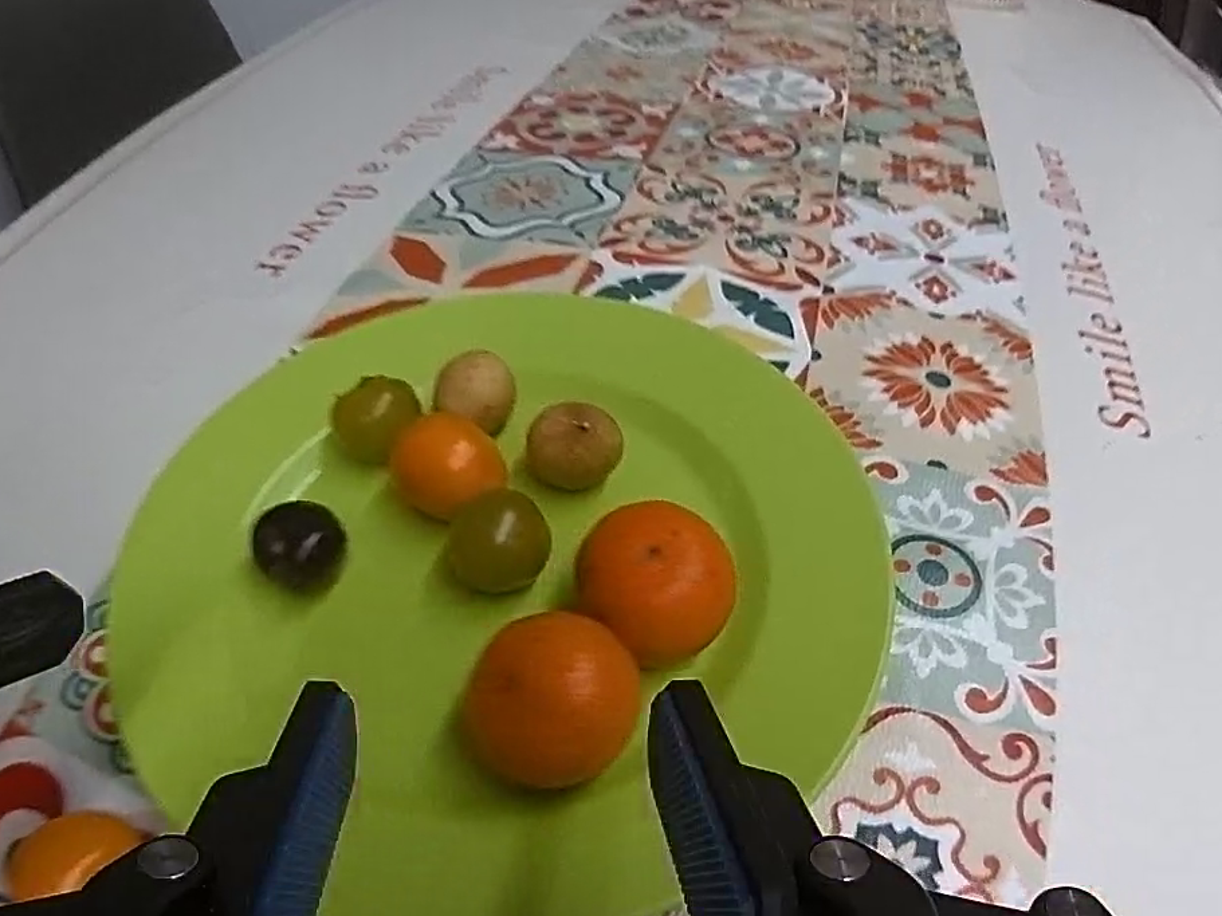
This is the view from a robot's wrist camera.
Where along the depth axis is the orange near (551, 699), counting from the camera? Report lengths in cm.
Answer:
Somewhere near 17.0 centimeters.
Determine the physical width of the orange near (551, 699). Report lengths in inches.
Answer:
1.5 inches or so.
